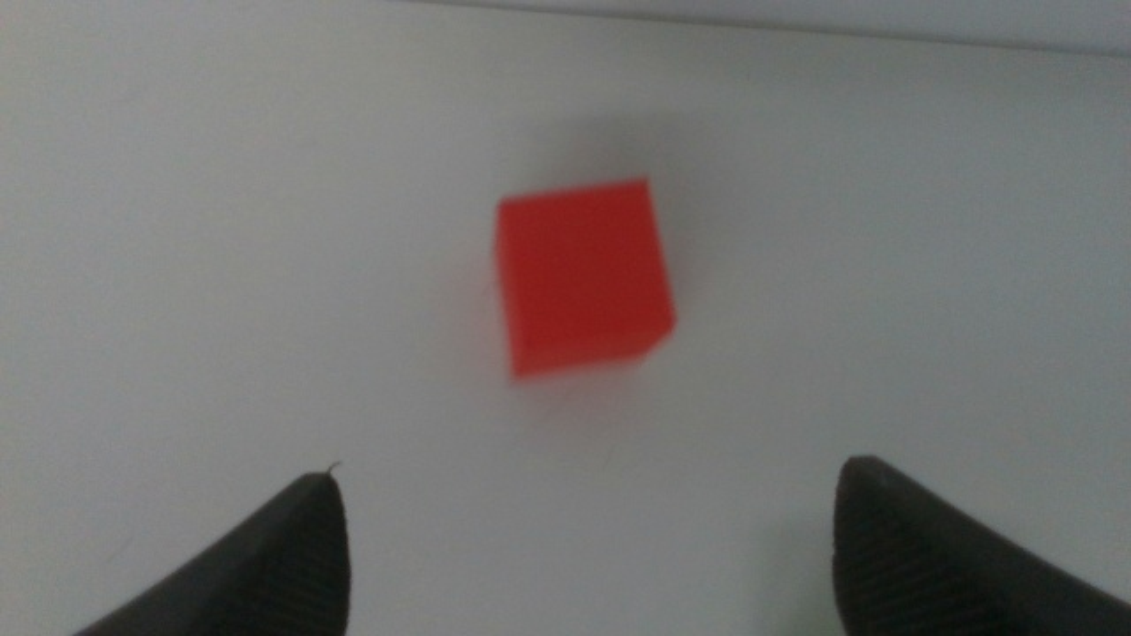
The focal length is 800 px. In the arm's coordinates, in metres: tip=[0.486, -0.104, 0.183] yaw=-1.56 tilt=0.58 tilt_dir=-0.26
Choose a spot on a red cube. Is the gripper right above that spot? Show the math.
Red cube: pixel (587, 297)
Going straight down, the gripper lands at: (500, 499)
Offset right in the picture ≈ 0.024 m
Offset up in the picture ≈ 0.062 m
Picture right, in the arm's axes = (cos(yaw), sin(yaw)) = (cos(-1.56), sin(-1.56)) = (0.011, -1.000)
Picture up, in the arm's axes = (-sin(yaw), cos(yaw)) = (1.000, 0.011)
Move = offset right * picture right + offset up * picture up = 0.024 * (0.011, -1.000) + 0.062 * (1.000, 0.011) = (0.062, -0.023) m
Goal = tip + move = (0.486, -0.104) + (0.062, -0.023) = (0.548, -0.127) m
Length of the move = sqrt(0.062^2 + (-0.023)^2) = 0.066 m
Lined up (within 0.02 m)? 0.066 >= 0.02, so no
